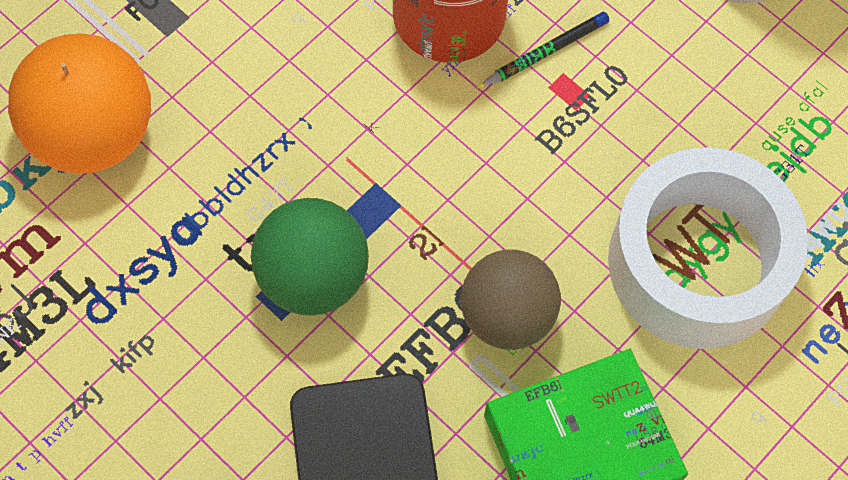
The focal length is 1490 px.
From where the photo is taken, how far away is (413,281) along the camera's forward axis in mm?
874

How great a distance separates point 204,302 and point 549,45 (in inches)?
10.45

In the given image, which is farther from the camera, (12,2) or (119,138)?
(12,2)

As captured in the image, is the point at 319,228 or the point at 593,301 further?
the point at 593,301

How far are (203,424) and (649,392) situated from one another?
0.251 m

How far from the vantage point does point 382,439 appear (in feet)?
2.725

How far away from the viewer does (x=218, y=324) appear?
2.829ft

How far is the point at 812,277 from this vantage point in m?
0.880

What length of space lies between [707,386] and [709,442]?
33 mm

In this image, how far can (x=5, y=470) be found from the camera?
829 millimetres

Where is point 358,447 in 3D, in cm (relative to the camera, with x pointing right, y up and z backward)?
(-3.7, -11.6, -82.9)

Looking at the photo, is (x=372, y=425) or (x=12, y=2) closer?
(x=372, y=425)

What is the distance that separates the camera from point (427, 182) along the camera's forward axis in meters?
0.897

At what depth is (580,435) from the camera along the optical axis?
812 mm

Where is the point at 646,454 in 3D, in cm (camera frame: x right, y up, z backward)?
(12.1, -11.7, -80.8)

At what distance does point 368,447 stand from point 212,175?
0.638 ft

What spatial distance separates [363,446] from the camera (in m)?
0.829
